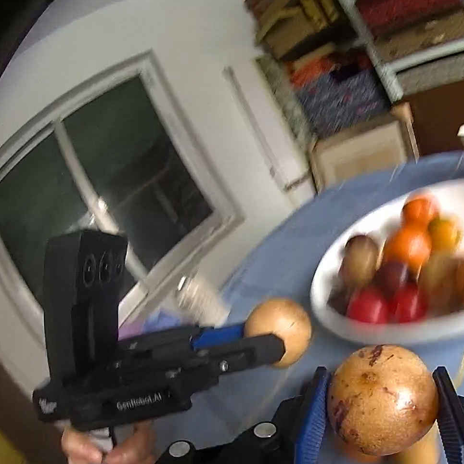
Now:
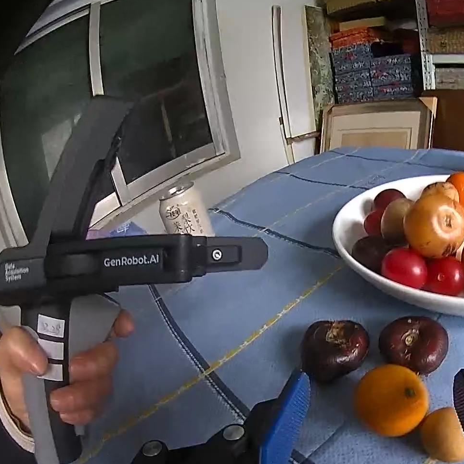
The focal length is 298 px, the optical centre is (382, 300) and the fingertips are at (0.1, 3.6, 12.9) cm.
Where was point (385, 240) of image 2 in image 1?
[355, 283]
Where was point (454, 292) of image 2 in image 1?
[416, 318]
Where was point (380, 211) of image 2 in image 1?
[350, 256]
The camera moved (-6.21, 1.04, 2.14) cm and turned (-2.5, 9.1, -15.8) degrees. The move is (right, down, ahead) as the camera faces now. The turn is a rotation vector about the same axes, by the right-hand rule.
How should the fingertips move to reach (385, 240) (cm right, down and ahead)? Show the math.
In image 1: (355, 283)
Lens distortion: small
With the camera's turn undone = (355, 283) rotated by (2.5, -9.1, 15.8) degrees = (314, 256)
Disparity in x = 314 - 385 = -71 px
Pixels from centre = 314 - 382 = -68 px
Depth = (focal length × move right - pixels from centre × move ahead) / disparity = (298 × (-6.21) - (-68) × 2.14) / (-71) = (-1850.58 - (-145.52)) / (-71) = -1705.06 / (-71) = 24.0 cm
Right of the camera = (x - centre x) × depth / focal length = (385 - 382) × 24.0 / 298 = 0.2 cm
Down from the camera = (y - centre y) × depth / focal length = (240 - 300) × 24.0 / 298 = -4.8 cm
From the fingertips = (right, down, depth) - fingertips = (0.2, -4.8, 24.0) - (0.1, 3.6, 12.9) = (0.1, -8.4, 11.1) cm
Would the fingertips close on that exact spot? no
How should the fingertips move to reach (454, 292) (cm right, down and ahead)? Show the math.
In image 1: (416, 318)
Lens distortion: small
With the camera's turn undone = (416, 318) rotated by (2.5, -9.1, 15.8) degrees = (365, 307)
Disparity in x = 365 - 454 = -89 px
Pixels from centre = 365 - 382 = -17 px
Depth = (focal length × move right - pixels from centre × move ahead) / disparity = (298 × (-6.21) - (-17) × 2.14) / (-89) = (-1850.58 - (-36.38)) / (-89) = -1814.2 / (-89) = 20.4 cm
Right of the camera = (x - centre x) × depth / focal length = (454 - 382) × 20.4 / 298 = 4.9 cm
Down from the camera = (y - centre y) × depth / focal length = (292 - 300) × 20.4 / 298 = -0.5 cm
From the fingertips = (right, down, depth) - fingertips = (4.9, -0.5, 20.4) - (0.1, 3.6, 12.9) = (4.8, -4.1, 7.5) cm
Would the fingertips close on that exact spot? no
